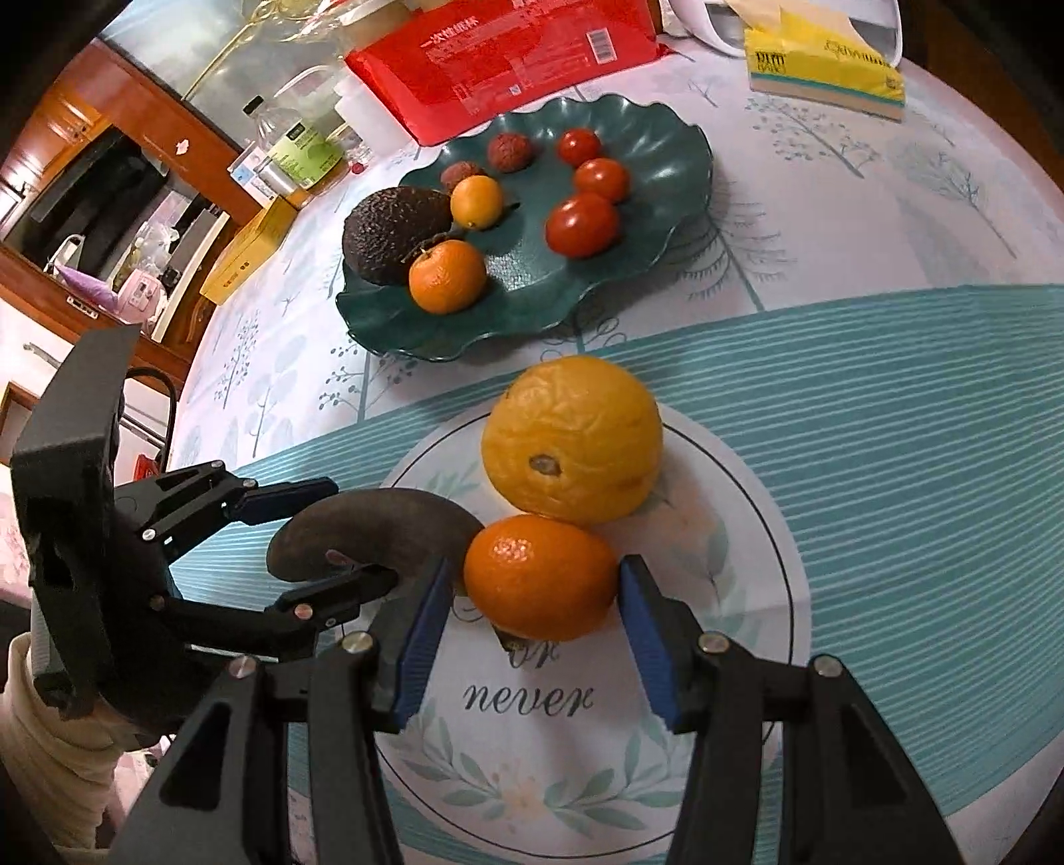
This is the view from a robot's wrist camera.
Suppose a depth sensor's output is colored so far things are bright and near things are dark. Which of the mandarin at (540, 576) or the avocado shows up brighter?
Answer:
the avocado
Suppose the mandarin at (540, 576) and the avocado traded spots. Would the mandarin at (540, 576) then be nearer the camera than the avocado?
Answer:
no
